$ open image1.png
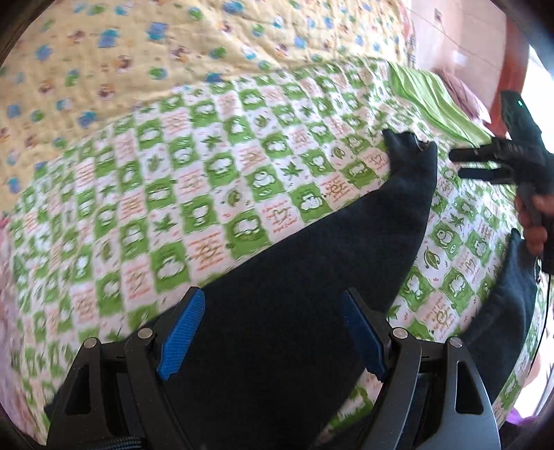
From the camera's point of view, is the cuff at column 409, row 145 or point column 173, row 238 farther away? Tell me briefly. The cuff at column 409, row 145, by depth.
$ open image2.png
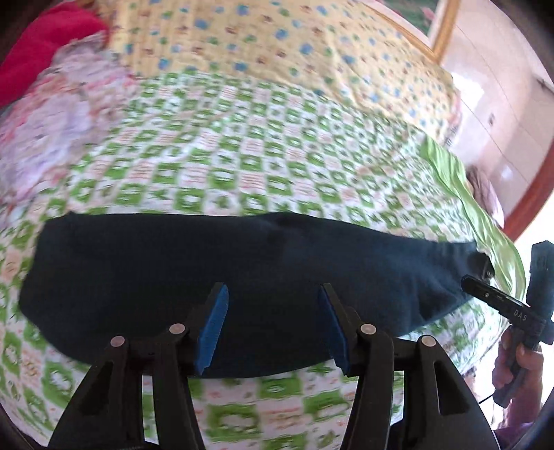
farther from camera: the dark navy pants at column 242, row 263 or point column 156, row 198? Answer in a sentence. Point column 156, row 198 is the more distant one.
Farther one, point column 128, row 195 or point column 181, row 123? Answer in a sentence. The more distant is point column 181, row 123.
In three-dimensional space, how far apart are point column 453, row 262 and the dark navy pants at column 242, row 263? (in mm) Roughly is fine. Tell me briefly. approx 377 mm
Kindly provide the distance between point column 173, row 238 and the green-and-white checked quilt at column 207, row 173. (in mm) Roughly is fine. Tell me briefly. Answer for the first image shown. 95 mm or so.
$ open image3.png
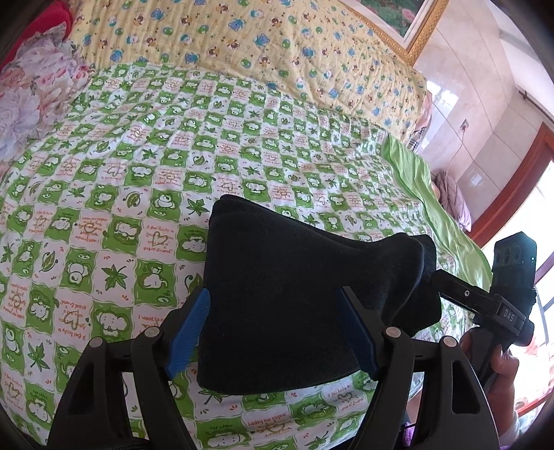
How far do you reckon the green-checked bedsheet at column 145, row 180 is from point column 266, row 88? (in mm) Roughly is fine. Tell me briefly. Somewhere around 406 mm.
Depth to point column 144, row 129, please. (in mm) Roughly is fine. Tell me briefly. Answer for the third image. About 281 mm from the camera.
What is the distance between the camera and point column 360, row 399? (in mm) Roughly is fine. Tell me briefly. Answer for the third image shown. Roughly 154 mm.
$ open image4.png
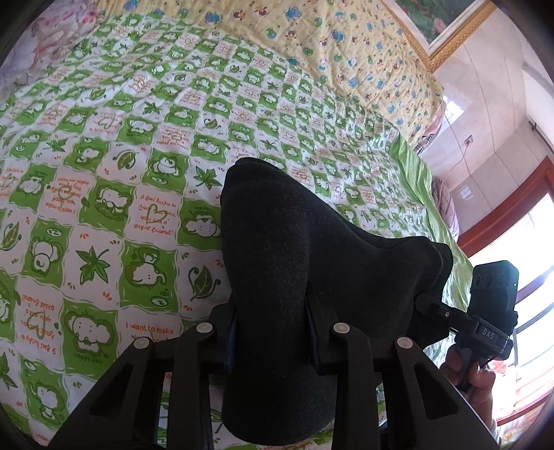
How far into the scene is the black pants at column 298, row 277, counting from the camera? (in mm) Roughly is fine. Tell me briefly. Approximately 102 mm.
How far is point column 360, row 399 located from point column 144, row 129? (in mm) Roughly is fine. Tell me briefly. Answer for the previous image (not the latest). Roughly 476 mm in a straight line.
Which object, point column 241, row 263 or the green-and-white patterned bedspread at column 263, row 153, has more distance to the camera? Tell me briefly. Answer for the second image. The green-and-white patterned bedspread at column 263, row 153, by depth.
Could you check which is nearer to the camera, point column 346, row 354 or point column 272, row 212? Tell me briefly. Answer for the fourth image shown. Point column 346, row 354, I think.
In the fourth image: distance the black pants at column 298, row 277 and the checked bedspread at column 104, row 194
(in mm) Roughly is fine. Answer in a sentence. I get 153 mm.
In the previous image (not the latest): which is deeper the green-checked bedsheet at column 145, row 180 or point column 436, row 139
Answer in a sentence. My answer is point column 436, row 139.
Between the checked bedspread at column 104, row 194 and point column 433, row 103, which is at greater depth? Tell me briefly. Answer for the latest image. Point column 433, row 103, by depth.
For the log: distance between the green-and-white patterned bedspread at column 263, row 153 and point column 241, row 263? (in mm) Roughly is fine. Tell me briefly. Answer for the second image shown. 239 mm
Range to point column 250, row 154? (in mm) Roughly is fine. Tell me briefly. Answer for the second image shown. Somewhere near 359 mm.
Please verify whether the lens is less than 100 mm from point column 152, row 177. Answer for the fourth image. no
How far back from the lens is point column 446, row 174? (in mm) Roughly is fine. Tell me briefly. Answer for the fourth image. About 1261 mm from the camera.
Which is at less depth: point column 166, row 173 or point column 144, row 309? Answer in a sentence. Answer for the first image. Point column 144, row 309 sits closer.
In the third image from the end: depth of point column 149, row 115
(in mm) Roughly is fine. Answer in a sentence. Its depth is about 358 mm.
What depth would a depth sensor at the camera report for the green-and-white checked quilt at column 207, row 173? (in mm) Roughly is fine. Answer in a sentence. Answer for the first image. The green-and-white checked quilt at column 207, row 173 sits about 253 mm away.
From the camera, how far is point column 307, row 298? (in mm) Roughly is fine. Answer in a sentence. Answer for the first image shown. I'd say 166 mm.
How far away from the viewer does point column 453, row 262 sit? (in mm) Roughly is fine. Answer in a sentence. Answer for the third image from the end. It's roughly 288 mm from the lens.
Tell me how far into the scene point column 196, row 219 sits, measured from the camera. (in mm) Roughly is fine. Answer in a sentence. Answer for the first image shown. That's 223 mm.
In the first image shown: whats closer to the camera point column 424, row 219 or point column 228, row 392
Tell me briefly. Should be point column 228, row 392.
